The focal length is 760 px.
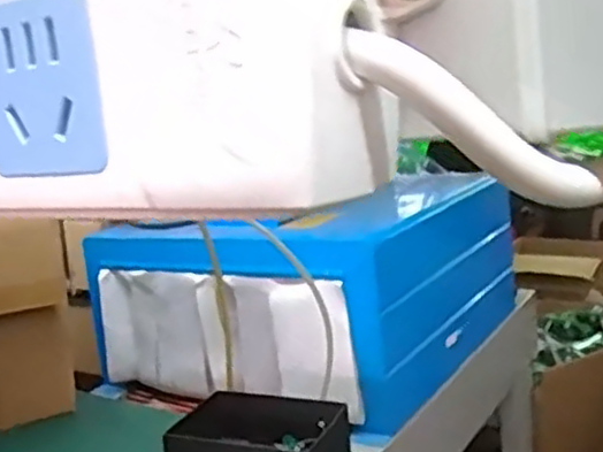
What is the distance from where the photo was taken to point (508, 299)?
2227 mm

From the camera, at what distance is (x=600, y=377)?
257.0 centimetres

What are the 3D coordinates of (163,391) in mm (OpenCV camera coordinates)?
(-334, 396, 1795)

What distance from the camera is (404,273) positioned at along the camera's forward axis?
1.578 metres

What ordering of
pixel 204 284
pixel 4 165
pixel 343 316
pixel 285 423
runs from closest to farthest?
1. pixel 4 165
2. pixel 285 423
3. pixel 343 316
4. pixel 204 284

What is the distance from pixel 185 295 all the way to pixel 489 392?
0.828 meters

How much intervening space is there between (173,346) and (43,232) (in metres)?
0.465

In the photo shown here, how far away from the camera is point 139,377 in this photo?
5.886 feet

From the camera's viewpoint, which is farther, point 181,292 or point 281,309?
point 181,292

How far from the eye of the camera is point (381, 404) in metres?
1.521

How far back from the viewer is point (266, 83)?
112 millimetres

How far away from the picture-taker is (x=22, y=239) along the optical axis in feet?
4.696

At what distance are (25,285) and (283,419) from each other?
588mm

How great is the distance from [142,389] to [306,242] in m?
0.627

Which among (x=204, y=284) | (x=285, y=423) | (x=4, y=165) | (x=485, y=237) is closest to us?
(x=4, y=165)

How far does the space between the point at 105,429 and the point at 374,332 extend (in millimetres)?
608

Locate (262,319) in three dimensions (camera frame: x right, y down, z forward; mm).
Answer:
(-87, 195, 1589)

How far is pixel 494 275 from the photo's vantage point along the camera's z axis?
82.01 inches

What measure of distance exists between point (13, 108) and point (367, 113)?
70 mm

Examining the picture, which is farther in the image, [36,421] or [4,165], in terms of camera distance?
[36,421]

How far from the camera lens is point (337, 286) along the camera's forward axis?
57.85 inches

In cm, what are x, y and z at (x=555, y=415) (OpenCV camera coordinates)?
(80.6, 61.7, 259.2)

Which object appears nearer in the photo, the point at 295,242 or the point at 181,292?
the point at 295,242
